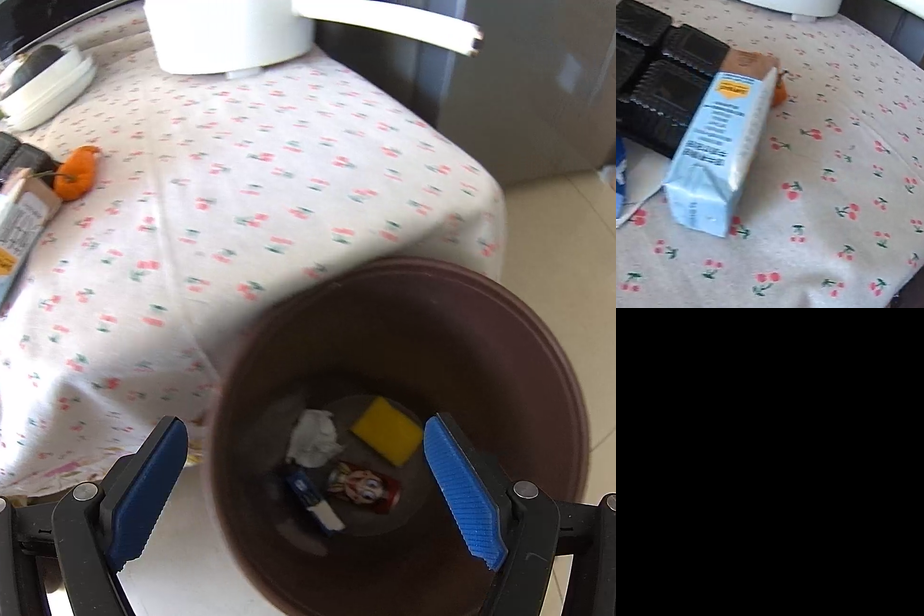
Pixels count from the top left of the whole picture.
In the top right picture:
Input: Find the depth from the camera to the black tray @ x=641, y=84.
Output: roughly 7.8 in
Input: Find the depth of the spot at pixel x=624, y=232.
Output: roughly 7.2 in
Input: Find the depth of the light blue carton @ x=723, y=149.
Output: roughly 7.0 in
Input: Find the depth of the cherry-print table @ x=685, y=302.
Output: roughly 6.4 in
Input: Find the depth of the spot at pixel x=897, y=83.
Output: roughly 15.7 in
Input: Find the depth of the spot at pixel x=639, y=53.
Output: roughly 8.3 in
